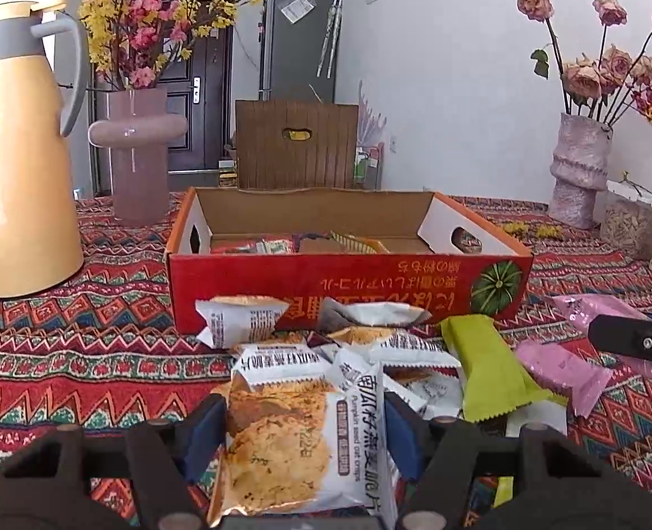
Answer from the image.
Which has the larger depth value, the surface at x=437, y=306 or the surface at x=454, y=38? surface at x=454, y=38
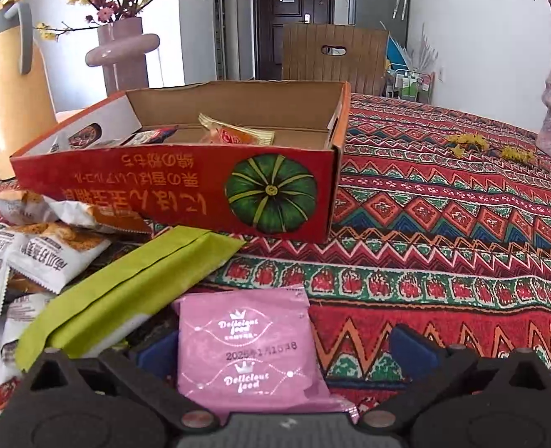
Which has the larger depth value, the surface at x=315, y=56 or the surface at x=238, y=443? surface at x=315, y=56
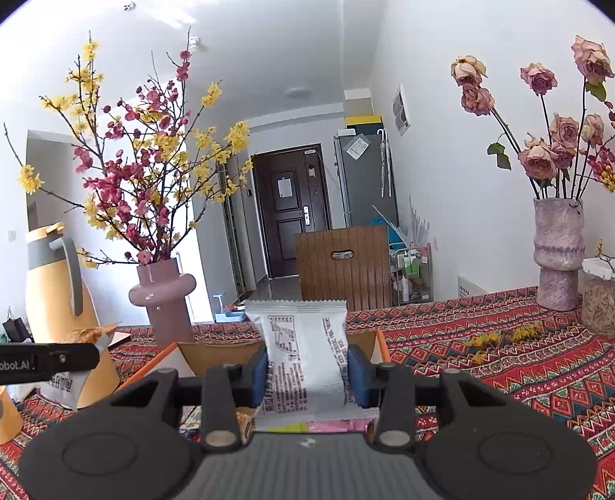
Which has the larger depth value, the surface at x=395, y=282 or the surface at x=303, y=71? surface at x=303, y=71
